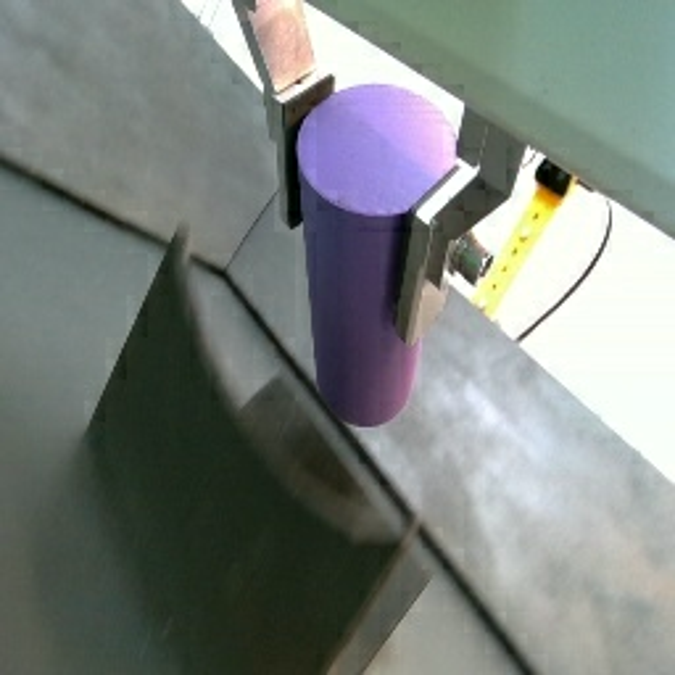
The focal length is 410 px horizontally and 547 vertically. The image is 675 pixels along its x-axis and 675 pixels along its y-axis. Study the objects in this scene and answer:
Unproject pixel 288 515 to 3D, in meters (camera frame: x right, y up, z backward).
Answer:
(-0.012, -0.037, -0.117)

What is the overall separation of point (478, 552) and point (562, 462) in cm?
10.7

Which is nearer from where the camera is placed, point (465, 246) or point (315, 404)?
point (465, 246)

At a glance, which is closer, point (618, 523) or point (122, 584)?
point (122, 584)

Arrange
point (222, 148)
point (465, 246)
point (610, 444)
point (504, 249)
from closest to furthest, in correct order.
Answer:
point (465, 246) < point (610, 444) < point (222, 148) < point (504, 249)

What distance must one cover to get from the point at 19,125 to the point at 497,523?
41.8cm

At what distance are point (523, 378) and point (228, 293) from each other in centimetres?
30.7

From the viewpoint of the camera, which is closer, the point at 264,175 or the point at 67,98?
the point at 67,98

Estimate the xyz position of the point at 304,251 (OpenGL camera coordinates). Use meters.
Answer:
(-0.029, 0.077, -0.481)

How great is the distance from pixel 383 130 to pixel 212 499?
103mm

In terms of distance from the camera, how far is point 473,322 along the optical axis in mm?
437

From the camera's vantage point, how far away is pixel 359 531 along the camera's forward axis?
0.107m

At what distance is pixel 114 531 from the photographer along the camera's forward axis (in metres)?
0.145

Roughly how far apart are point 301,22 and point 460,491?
290 mm

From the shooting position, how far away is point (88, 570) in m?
0.129

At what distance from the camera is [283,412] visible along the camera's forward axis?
23.7 cm

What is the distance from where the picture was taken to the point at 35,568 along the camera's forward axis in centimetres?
11.9

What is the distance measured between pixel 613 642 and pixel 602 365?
0.330 m

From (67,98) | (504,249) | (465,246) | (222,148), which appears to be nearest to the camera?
(465,246)

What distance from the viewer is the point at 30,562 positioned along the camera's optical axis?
4.69 inches

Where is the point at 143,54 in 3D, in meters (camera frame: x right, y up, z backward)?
(-0.174, 0.201, -0.383)

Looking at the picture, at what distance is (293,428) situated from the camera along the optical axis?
0.760 ft

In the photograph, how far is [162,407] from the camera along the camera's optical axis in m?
0.150
